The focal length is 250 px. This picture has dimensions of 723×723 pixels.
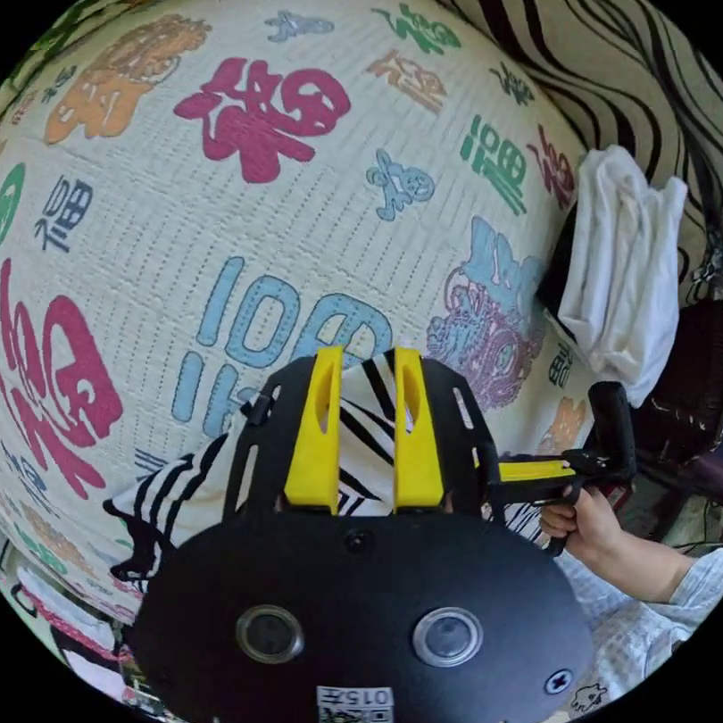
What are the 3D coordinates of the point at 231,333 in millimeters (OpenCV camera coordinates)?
(-93, -19, 163)

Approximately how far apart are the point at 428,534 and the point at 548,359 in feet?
1.189

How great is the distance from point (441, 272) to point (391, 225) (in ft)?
0.203

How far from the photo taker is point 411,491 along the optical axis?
0.064 m

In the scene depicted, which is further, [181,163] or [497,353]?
[497,353]

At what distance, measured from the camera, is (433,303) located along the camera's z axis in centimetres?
21.0

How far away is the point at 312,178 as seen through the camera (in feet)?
0.503

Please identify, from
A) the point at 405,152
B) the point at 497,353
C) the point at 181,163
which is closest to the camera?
the point at 181,163

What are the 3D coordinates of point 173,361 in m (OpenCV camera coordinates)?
(-0.138, 0.002, 0.153)

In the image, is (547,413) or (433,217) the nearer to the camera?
(433,217)

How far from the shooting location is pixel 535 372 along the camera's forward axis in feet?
0.964

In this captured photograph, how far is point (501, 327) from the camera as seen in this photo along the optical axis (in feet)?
0.812

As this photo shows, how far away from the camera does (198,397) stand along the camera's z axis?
165 mm

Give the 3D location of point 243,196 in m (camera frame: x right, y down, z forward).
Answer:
(-0.085, -0.115, 0.142)

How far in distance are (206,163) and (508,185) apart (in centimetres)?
30.1

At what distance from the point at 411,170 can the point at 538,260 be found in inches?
7.90

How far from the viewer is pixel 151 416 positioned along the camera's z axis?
0.507 feet

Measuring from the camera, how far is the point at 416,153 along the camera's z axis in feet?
0.560

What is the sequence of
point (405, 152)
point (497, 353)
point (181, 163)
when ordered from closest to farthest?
1. point (181, 163)
2. point (405, 152)
3. point (497, 353)

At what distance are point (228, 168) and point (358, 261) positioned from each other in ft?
0.408

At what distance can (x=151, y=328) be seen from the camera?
142 millimetres

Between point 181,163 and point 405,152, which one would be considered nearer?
point 181,163
